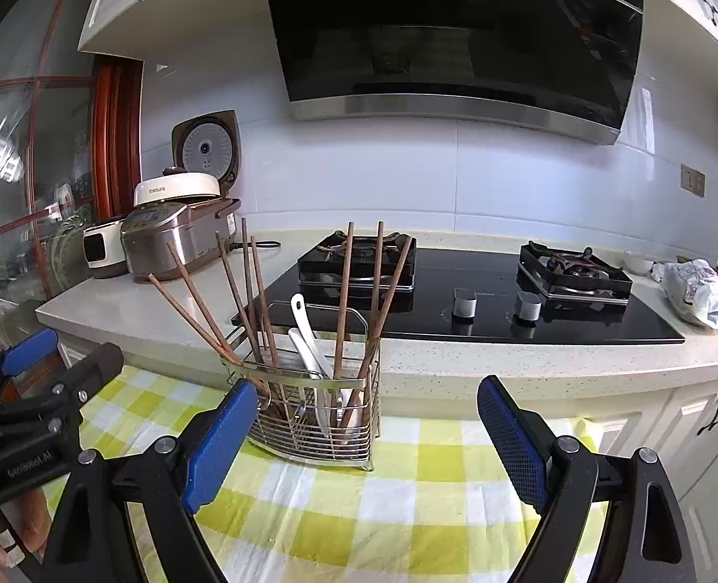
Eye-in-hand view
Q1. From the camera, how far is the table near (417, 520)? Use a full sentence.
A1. In this image, the depth of the table near (417, 520) is roughly 244 mm.

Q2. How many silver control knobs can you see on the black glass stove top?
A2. There are two silver knobs.

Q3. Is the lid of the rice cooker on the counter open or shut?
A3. Open

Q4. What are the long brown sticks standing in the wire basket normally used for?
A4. Picking up and eating food

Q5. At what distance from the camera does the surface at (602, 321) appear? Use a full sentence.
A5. The distance from the camera to the surface at (602, 321) is 404 mm.

